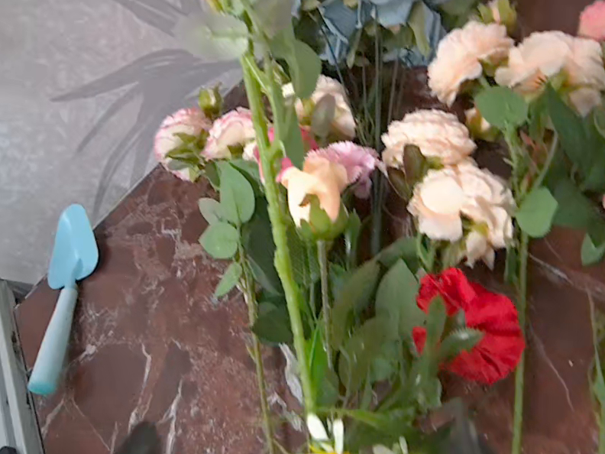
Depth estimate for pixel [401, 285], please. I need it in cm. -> 39.0 cm.
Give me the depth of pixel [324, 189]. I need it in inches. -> 15.0 in or so.
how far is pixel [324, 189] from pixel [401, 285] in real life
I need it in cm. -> Approximately 8.7 cm.
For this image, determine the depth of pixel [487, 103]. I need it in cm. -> I'd say 39.0 cm.
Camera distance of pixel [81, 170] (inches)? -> I'd say 25.3 in.
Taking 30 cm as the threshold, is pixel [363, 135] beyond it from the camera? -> Yes.
